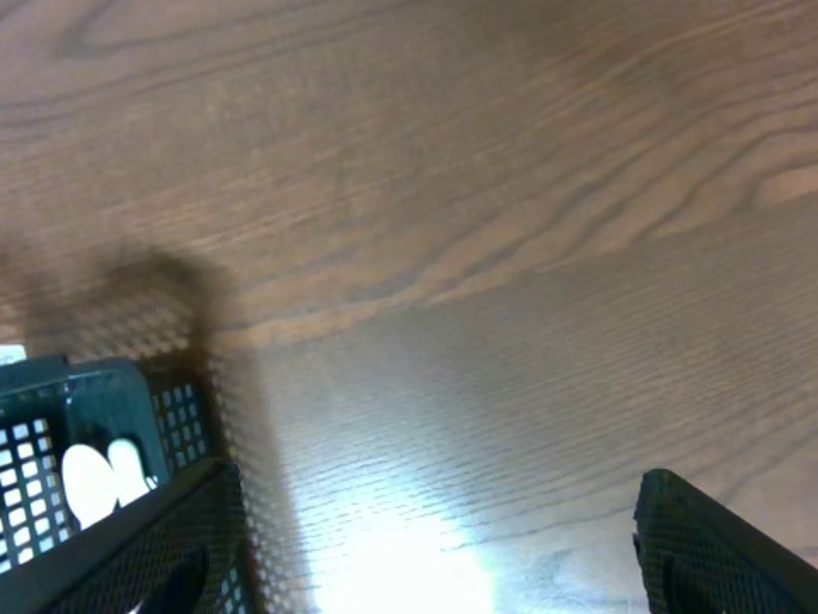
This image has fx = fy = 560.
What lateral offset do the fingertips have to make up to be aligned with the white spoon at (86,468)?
Left by 234mm
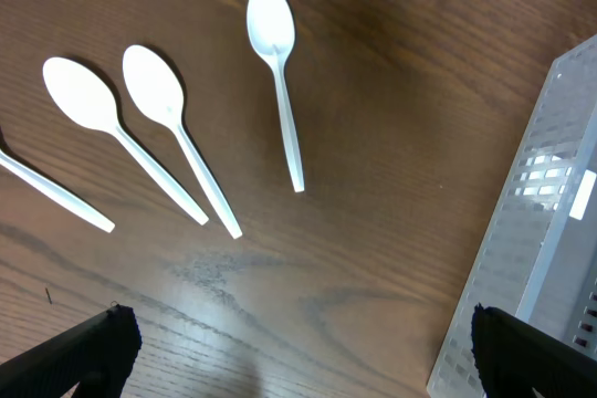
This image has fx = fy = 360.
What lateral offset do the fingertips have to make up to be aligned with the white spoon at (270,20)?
Left by 25mm
